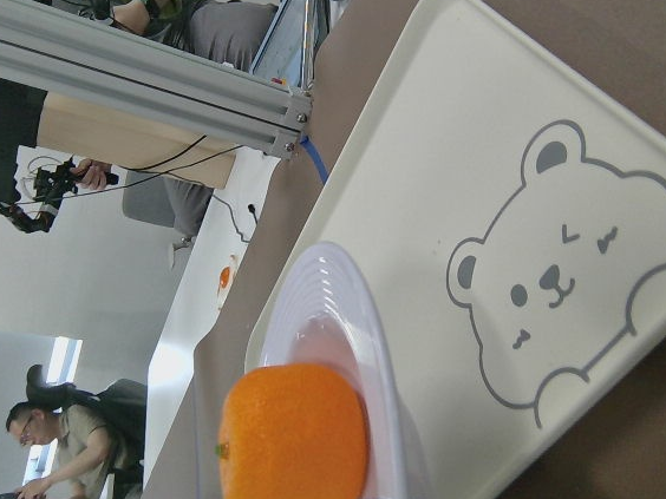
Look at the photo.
Determine whether the spot at (357,182) is positioned farther from the camera than the spot at (227,37).
A. Yes
B. No
B. No
